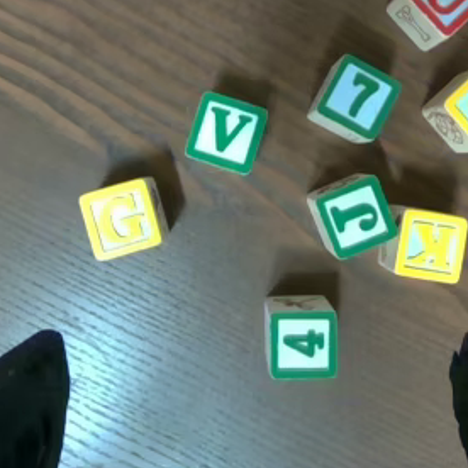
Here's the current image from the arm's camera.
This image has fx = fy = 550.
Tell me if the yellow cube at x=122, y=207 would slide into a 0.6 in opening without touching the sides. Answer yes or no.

no

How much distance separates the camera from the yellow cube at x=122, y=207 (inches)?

9.5

